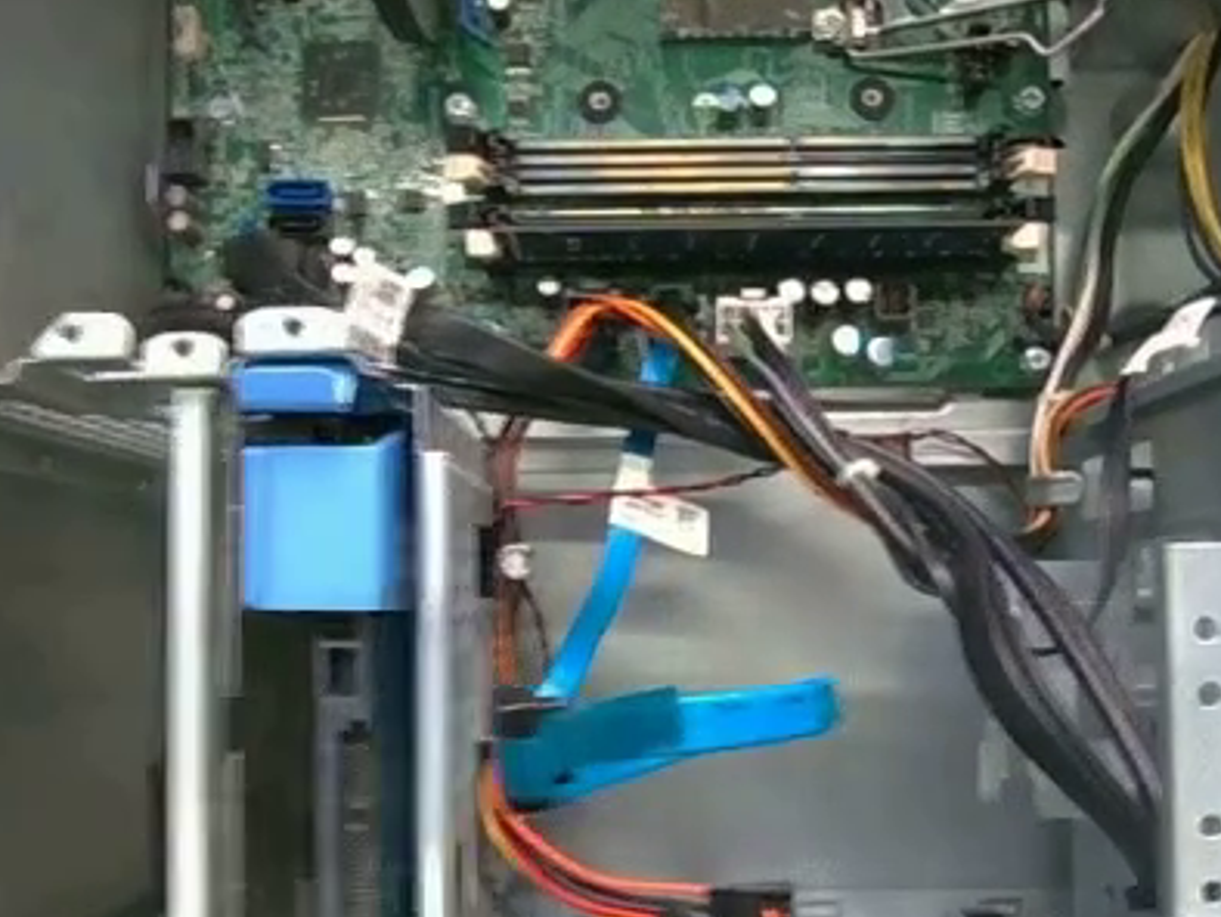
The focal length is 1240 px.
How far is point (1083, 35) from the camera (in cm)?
33.0
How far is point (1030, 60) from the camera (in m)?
0.334
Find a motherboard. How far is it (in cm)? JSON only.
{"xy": [540, 48], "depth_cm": 33.9}
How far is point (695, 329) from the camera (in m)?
0.314
